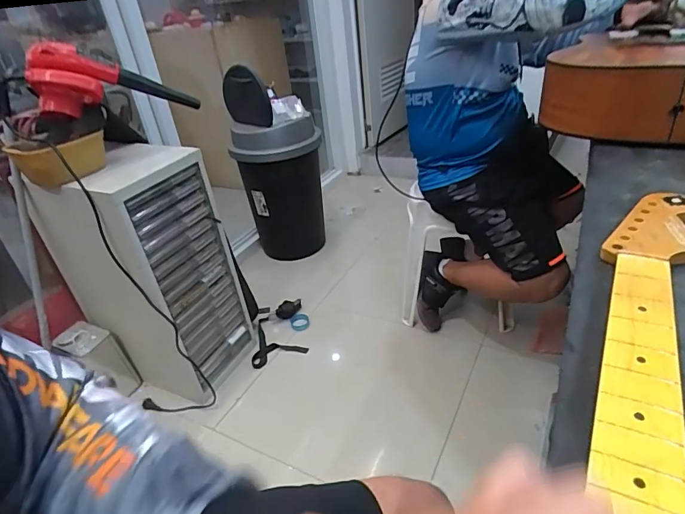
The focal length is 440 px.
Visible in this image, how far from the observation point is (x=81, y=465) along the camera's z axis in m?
0.27

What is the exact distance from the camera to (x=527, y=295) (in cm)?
116.8

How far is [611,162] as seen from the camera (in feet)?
2.24

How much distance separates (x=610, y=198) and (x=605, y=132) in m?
0.26

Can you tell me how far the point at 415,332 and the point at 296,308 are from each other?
1.457 ft

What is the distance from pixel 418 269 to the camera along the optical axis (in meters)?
1.38

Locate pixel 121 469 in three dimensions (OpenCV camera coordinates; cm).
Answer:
(-13.0, 12.5, 26.1)

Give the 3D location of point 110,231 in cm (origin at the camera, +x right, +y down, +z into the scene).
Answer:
(-53.9, -6.1, 103.1)

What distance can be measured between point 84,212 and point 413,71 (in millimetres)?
871

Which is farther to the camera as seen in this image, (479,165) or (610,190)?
(479,165)

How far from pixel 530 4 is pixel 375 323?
42.12 inches

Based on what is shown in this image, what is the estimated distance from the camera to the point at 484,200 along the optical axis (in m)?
1.12

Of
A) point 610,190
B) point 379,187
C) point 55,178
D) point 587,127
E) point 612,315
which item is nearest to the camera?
point 612,315

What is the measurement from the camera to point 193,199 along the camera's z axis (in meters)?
1.20

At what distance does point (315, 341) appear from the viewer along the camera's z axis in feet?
4.96

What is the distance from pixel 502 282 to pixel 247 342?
837 millimetres

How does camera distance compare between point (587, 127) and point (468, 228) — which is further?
point (468, 228)

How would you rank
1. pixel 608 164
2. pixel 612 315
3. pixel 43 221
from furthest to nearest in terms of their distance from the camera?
pixel 43 221
pixel 608 164
pixel 612 315

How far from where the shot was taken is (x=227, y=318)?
4.597 feet

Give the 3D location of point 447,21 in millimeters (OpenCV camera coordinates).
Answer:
(233, -520, 980)

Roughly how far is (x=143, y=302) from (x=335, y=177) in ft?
5.93

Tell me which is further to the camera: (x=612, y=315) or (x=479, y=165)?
(x=479, y=165)

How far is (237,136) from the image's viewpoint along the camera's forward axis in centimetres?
184.2
